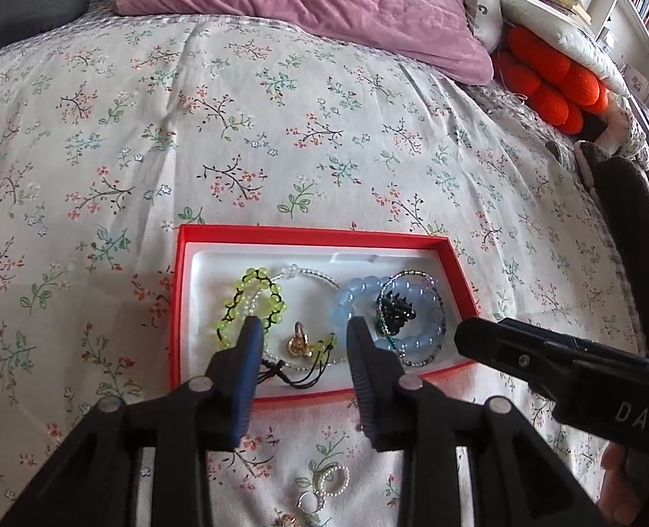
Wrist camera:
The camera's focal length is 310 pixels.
### distance camera the surface at <134, 386>
14.3 cm

### distance camera the surface at <291, 13>
40.6 cm

### distance camera the surface at <180, 116>
24.3 cm

### distance camera the surface at <346, 253>
19.1 cm

### distance camera the surface at <540, 349>
9.8 cm

### distance camera the surface at <431, 318>
19.0 cm

### I need the actual distance from the surface at <134, 386> to the surface at <346, 253>, not the on-screen one.
15.3 cm

### What's the z-distance of the surface at <348, 249> from the camera?
19.2 cm

